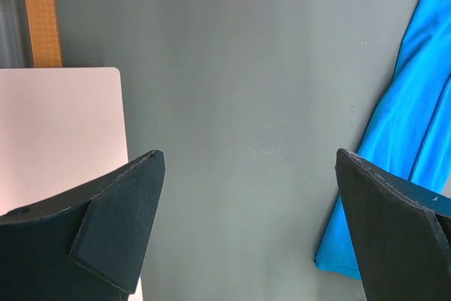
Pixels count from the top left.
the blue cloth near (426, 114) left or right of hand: right
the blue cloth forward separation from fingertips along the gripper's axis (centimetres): 20
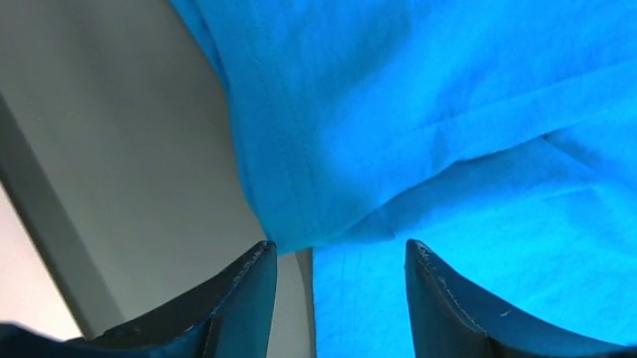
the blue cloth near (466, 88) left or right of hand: right
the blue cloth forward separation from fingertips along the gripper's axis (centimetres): 6
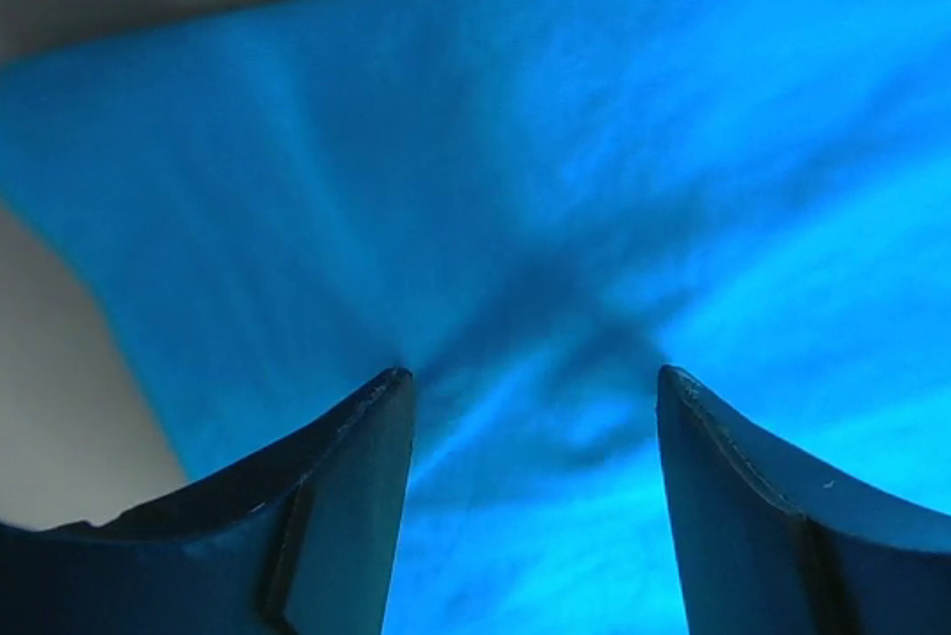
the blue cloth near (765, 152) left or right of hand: right
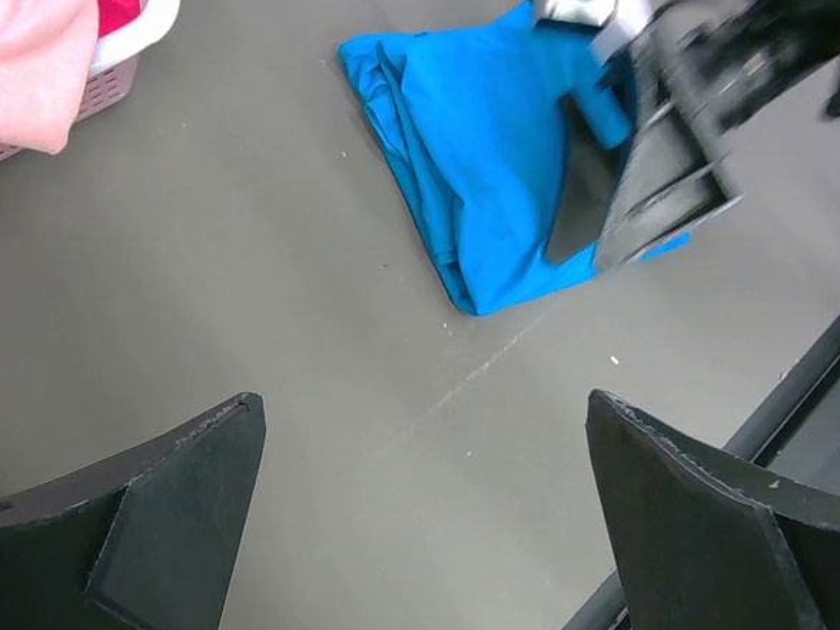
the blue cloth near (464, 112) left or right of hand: right
